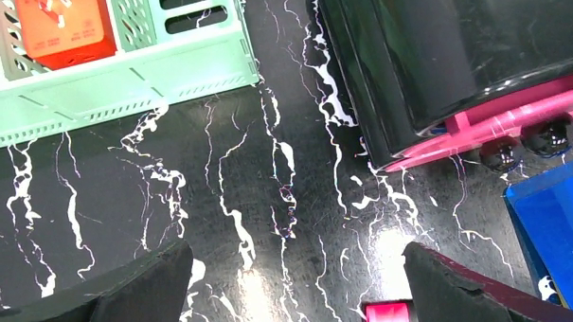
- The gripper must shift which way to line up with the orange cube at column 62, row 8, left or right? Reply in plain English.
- The side of the gripper that the orange cube at column 62, row 8 is on is the left.
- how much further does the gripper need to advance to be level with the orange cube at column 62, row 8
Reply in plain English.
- The gripper's remaining advance to be level with the orange cube at column 62, row 8 is 20.1 cm.
